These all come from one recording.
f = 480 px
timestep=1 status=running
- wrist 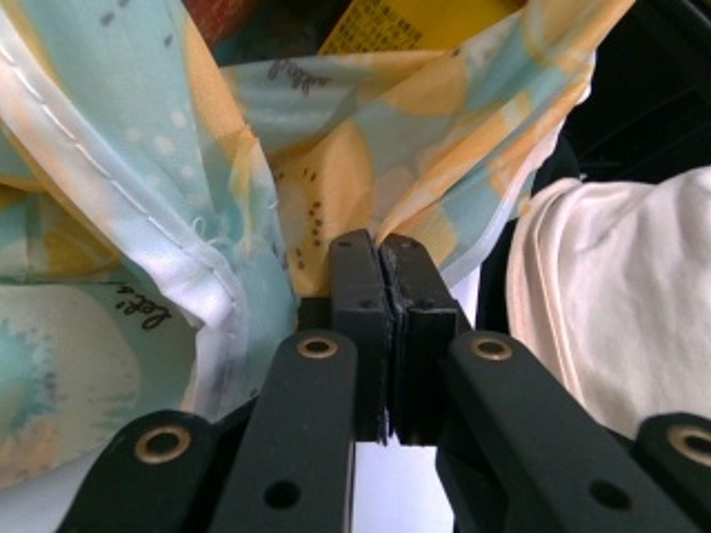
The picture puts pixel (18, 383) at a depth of 7.1 cm.
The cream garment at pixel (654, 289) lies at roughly 22.2 cm from the camera.
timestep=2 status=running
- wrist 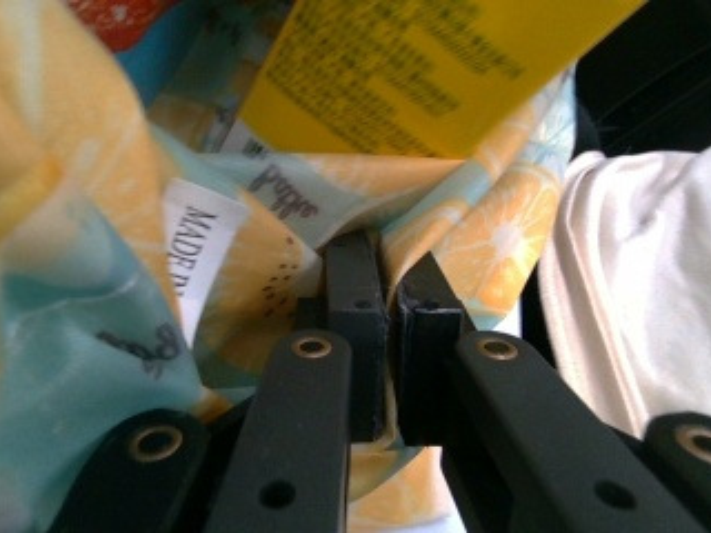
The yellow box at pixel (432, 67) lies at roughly 8.0 cm from the camera.
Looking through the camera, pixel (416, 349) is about 8.0 cm away.
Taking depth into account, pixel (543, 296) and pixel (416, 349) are 14.5 cm apart.
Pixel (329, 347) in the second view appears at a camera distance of 7.2 cm.
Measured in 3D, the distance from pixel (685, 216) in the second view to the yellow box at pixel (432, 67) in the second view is 19.1 cm.
